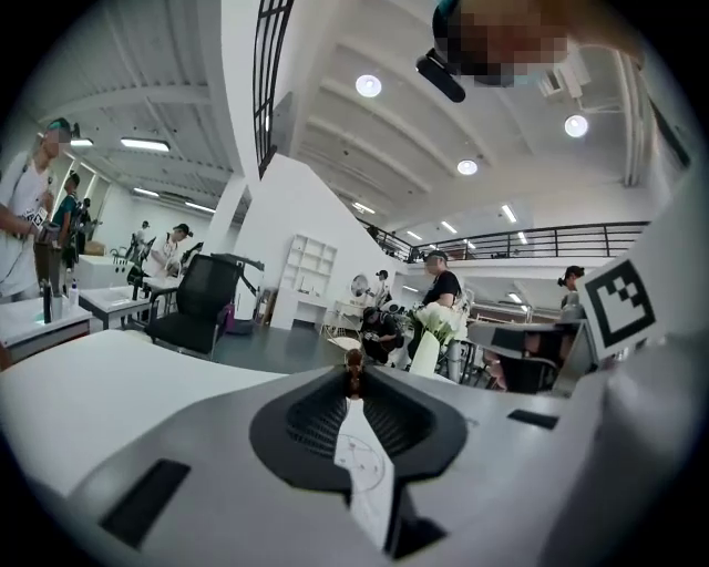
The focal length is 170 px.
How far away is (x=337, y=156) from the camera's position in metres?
6.23

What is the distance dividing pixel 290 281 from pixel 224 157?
9.278 ft

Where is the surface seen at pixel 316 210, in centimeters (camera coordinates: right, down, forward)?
(-90.2, -177.2, 381.5)

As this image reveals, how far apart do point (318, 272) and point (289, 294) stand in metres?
0.93

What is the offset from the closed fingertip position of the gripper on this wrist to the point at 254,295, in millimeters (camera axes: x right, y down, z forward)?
(-1482, 113, 2166)

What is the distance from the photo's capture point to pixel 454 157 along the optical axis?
15.995 ft

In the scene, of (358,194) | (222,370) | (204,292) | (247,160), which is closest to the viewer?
(222,370)

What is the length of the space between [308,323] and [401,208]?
821.2cm

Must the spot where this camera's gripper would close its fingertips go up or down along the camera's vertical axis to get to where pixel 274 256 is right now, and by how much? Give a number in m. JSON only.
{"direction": "up", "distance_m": 0.664}

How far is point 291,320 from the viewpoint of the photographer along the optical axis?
10.482 ft

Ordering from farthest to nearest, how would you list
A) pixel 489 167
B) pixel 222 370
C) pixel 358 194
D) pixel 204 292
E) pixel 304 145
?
pixel 358 194
pixel 304 145
pixel 489 167
pixel 204 292
pixel 222 370

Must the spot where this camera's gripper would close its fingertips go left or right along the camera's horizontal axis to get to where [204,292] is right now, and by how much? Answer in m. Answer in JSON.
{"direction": "left", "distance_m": 1.279}

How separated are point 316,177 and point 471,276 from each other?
5353mm

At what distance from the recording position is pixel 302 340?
290.3cm

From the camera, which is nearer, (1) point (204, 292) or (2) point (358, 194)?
(1) point (204, 292)

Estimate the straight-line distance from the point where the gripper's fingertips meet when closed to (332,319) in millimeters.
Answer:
4129

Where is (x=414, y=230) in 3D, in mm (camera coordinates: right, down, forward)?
(3795, -3299, 9782)

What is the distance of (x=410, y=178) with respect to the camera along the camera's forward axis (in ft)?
21.26

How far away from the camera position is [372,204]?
940.3cm

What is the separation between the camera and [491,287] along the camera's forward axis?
512.1cm

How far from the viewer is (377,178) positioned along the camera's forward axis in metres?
7.15

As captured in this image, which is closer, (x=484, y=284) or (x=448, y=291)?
(x=448, y=291)

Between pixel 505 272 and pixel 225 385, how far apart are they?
18.991 ft

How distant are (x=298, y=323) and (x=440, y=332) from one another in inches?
148.96

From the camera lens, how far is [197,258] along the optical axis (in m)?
1.19

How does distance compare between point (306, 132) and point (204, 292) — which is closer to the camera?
point (204, 292)

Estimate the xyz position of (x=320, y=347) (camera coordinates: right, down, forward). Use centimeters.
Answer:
(-58.3, 112.5, 284.0)
